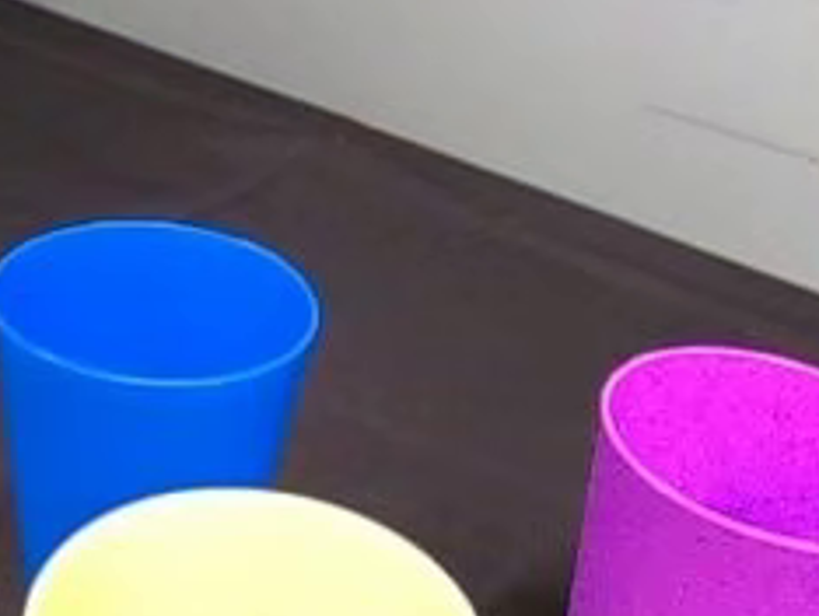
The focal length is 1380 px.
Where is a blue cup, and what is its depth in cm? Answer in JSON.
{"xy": [159, 341], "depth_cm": 30.3}
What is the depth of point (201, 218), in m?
0.480
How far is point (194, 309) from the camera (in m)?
0.298
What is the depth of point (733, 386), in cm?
27.0
